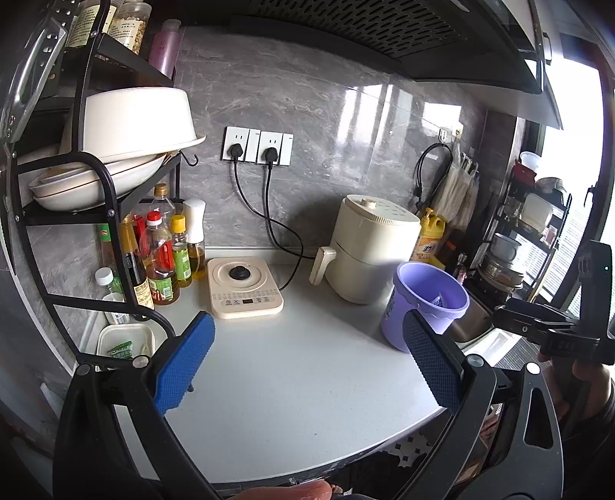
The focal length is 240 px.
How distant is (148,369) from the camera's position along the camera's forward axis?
0.061m

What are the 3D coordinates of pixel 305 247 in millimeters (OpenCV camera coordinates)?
(-6, 4, 751)

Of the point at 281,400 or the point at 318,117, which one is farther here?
the point at 318,117

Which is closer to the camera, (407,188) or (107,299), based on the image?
(107,299)

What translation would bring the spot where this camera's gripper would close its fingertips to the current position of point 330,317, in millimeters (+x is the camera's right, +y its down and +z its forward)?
(58, 139, 428)

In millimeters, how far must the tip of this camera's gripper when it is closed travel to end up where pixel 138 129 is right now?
220

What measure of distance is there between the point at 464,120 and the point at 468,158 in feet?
0.540

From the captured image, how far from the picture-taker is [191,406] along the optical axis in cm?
28.8

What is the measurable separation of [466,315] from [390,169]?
64.3cm

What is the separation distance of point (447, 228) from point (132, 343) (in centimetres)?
111.4

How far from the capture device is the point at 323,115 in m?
0.559

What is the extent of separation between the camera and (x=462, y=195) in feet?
2.502

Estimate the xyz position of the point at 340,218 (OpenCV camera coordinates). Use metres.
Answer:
(0.089, -0.075, 0.619)

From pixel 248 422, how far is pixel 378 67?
892 millimetres

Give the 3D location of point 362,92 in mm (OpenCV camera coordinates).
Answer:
(156, -435, 554)

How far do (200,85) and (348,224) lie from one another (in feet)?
1.660

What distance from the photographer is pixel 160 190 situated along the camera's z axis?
448 mm

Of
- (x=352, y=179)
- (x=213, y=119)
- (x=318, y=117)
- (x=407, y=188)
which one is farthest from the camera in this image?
(x=407, y=188)

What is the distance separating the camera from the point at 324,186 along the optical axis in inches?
26.37

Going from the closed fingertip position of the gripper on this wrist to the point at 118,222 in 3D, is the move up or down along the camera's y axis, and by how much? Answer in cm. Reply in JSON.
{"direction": "up", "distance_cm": 5.8}

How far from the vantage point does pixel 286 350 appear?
448 mm

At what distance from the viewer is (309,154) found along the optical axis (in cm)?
60.5

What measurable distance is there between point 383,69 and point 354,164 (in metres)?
0.323

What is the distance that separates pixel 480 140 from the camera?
780 millimetres

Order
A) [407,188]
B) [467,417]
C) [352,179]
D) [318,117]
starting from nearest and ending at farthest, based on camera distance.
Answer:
1. [467,417]
2. [318,117]
3. [352,179]
4. [407,188]

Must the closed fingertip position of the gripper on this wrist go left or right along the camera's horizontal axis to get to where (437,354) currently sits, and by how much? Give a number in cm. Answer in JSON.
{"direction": "right", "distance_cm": 5.1}

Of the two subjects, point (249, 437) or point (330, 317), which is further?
point (330, 317)
